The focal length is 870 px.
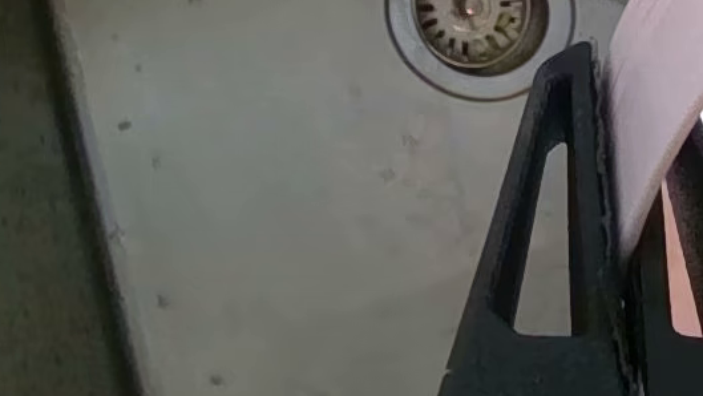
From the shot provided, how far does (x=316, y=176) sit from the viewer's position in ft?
1.675

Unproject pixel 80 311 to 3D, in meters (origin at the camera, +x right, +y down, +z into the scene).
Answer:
(-0.126, 0.053, 0.453)

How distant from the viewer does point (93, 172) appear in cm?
50.6

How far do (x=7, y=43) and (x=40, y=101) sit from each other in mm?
38

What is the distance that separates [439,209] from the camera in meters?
0.509

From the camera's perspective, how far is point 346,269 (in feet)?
1.659

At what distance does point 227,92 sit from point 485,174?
6.14 inches

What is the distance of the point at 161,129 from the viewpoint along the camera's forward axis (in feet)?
1.672

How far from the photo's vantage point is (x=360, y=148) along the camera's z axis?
20.19 inches

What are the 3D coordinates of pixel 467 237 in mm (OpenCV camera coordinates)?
(69, 23, 507)

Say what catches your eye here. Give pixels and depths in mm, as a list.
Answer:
- drain (472,8): 525 mm

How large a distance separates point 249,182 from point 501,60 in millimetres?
166

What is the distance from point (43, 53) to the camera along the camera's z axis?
0.500 meters

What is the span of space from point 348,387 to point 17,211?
197 mm

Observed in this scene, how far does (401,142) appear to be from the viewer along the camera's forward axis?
51.4 centimetres
